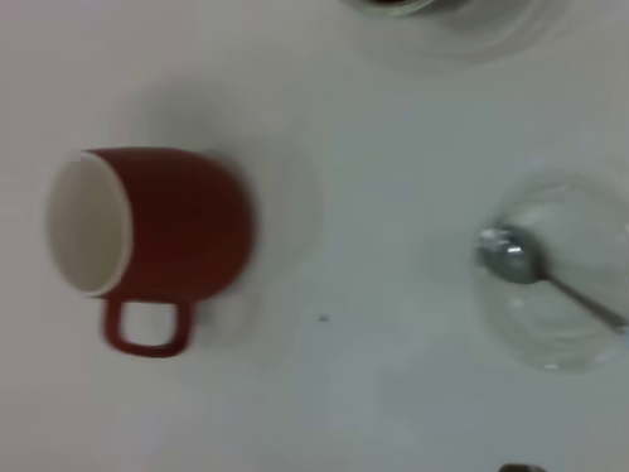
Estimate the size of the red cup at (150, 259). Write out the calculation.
True size ~ 12.2 cm
Edge pixels: (150, 148), (150, 356)
Size in pixels = 356 - 148 = 208 px
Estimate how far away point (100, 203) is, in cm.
43.4
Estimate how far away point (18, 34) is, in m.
0.59
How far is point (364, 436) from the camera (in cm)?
43.4
